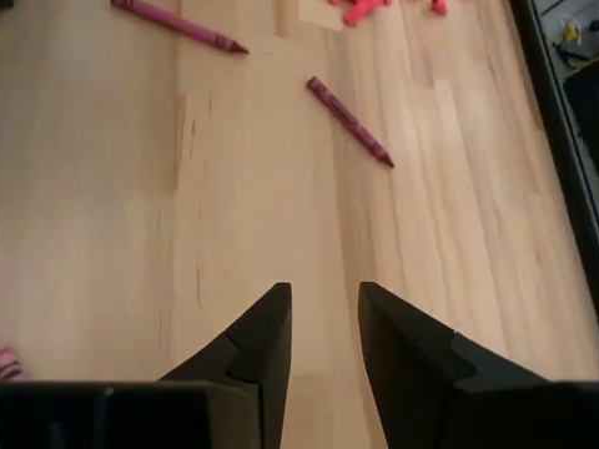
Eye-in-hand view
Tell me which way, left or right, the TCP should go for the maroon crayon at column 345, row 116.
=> right
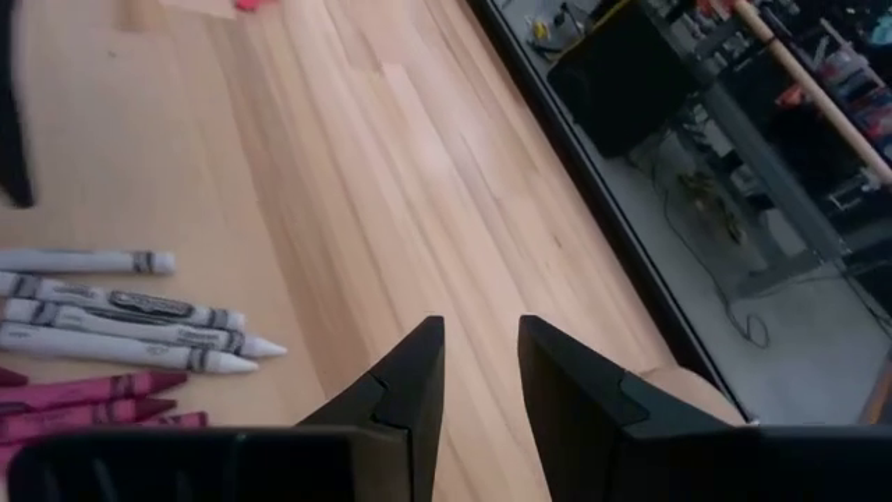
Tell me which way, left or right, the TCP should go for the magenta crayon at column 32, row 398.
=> left
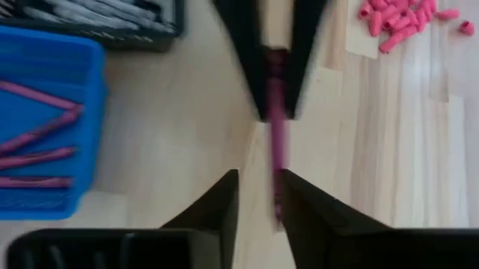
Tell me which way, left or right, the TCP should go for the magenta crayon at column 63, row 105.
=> left
